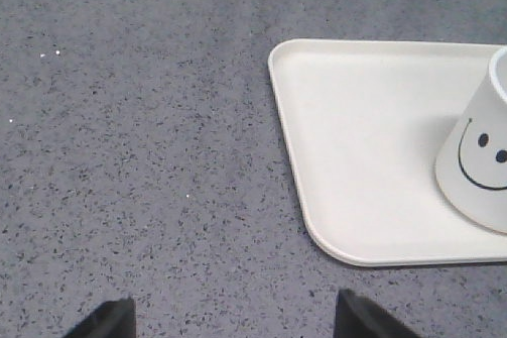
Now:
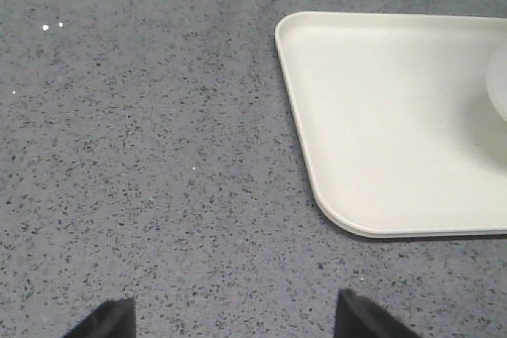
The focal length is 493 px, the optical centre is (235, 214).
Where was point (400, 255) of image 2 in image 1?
[390, 282]
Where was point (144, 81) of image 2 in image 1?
[140, 108]
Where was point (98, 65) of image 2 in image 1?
[94, 93]
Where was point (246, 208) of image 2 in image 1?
[239, 235]
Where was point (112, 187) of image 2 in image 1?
[107, 215]
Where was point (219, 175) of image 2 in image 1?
[212, 202]
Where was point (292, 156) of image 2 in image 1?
[285, 183]
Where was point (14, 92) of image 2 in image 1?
[11, 120]
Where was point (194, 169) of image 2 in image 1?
[187, 196]
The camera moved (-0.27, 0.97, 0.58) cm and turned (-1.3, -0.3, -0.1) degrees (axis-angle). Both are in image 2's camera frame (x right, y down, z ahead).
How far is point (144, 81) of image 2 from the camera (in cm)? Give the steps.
In image 1: (140, 108)
Lens distortion: small
With the camera's turn undone = (140, 108) rotated by (1.3, 0.3, 0.1) degrees = (142, 96)
Shift in y = 96 - 81 = 15 px
Pixels from centre = 96 - 214 = -118 px
Depth = (focal length * move down - pixels from centre * move ahead) / shift = (493 * 0.97 - (-118) * 0.58) / 15 = (478.21 - (-68.44)) / 15 = 546.65 / 15 = 36.4 cm
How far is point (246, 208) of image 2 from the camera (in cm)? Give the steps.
In image 1: (239, 235)
Lens distortion: small
With the camera's turn undone = (239, 235) rotated by (1.3, 0.3, 0.1) degrees = (242, 224)
Shift in y = 224 - 208 = 16 px
Pixels from centre = 224 - 214 = 10 px
Depth = (focal length * move down - pixels from centre * move ahead) / shift = (493 * 0.97 - 10 * 0.58) / 16 = (478.21 - 5.8) / 16 = 472.41 / 16 = 29.5 cm
